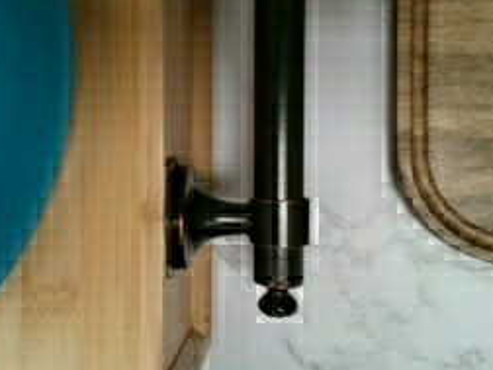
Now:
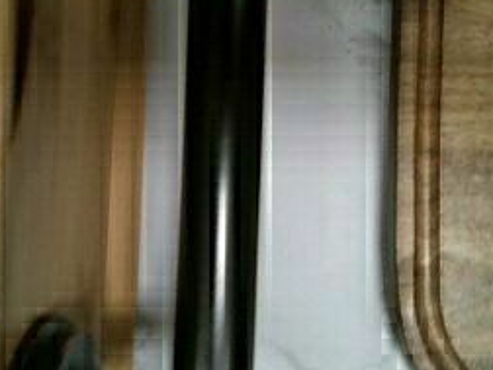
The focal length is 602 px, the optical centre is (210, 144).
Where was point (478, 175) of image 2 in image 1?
[455, 71]
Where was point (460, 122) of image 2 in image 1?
[442, 34]
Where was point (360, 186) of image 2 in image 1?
[372, 86]
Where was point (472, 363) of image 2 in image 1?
[452, 201]
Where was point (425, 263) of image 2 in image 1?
[418, 134]
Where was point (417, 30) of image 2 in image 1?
out of view
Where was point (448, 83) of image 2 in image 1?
[434, 6]
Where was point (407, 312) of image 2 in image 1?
[405, 167]
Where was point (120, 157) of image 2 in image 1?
[199, 69]
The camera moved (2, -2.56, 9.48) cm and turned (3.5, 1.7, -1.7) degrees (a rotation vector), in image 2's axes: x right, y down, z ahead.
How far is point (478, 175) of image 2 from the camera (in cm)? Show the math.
Match in image 1: (455, 71)
Lens distortion: small
With the camera's turn undone = (455, 71) rotated by (-3.5, -1.7, 1.7) degrees = (435, 116)
Disparity in y = 116 - 175 = -59 px
Pixels from centre = 116 - 144 = -28 px
Depth = (focal length · move down - pixels from centre · move ahead) / disparity = (602 · (-2.56) - (-28) · 9.48) / (-59) = (-1541.12 - (-265.44)) / (-59) = -1275.68 / (-59) = 21.6 cm
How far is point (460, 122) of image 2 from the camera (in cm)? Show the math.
Match in image 1: (442, 34)
Lens distortion: small
With the camera's turn undone = (442, 34) rotated by (-3.5, -1.7, 1.7) degrees = (422, 79)
Disparity in y = 79 - 122 = -43 px
Pixels from centre = 79 - 144 = -65 px
Depth = (focal length · move down - pixels from centre · move ahead) / disparity = (602 · (-2.56) - (-65) · 9.48) / (-43) = (-1541.12 - (-616.2)) / (-43) = -924.92 / (-43) = 21.5 cm
